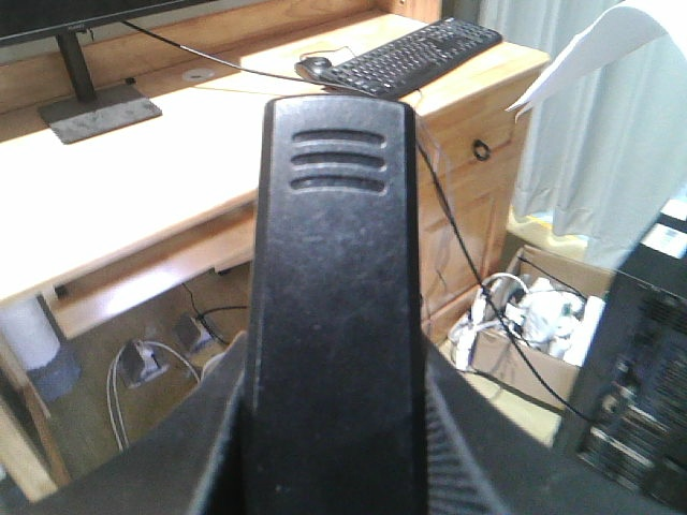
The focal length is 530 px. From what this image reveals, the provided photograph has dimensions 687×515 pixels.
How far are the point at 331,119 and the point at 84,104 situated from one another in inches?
39.59

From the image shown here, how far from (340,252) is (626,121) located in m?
1.590

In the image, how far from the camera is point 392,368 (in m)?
0.097

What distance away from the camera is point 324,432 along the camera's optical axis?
0.300 feet

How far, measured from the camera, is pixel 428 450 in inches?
3.76

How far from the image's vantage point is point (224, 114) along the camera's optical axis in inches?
37.55

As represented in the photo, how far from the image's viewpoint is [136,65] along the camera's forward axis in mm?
1114

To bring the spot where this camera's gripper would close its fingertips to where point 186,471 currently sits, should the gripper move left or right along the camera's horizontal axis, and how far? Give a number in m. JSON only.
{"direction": "left", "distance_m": 0.019}

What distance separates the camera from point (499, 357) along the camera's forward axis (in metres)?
1.311

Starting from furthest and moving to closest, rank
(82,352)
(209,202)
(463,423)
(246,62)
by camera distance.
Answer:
(82,352) → (246,62) → (209,202) → (463,423)

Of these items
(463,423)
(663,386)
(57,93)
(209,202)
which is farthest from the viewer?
(57,93)

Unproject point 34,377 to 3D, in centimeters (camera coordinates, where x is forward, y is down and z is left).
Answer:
(133.6, 36.0, 74.1)

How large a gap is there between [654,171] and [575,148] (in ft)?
0.758

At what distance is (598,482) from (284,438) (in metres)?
0.048

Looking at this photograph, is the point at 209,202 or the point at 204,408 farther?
the point at 209,202

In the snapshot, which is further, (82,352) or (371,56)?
(82,352)

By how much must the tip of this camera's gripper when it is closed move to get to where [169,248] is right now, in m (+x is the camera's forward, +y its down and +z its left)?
(0.613, -0.010, 0.224)

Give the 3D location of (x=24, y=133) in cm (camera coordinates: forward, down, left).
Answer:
(92.5, -17.5, 53.2)

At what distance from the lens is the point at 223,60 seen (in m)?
1.156

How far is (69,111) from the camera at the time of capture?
0.970 metres

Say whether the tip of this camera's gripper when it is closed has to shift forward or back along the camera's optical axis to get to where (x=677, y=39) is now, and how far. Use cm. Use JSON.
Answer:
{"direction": "forward", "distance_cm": 13.4}

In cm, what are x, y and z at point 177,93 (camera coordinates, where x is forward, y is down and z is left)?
(103.7, -27.5, 29.8)

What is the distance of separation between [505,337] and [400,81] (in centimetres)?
69.1

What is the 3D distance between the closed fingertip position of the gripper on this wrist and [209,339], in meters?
1.471

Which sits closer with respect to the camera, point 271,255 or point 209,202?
point 271,255

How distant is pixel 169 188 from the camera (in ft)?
2.514

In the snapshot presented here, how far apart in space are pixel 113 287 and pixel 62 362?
2.827ft
